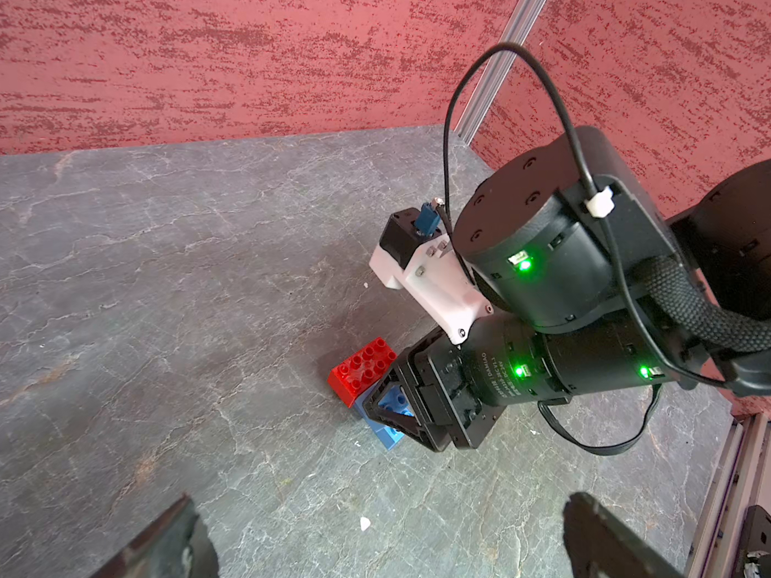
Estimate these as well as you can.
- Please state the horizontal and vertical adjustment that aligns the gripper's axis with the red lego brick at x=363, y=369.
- Left 1.8 cm, down 11.3 cm
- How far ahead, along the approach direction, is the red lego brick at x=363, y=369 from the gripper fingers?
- About 21.2 cm
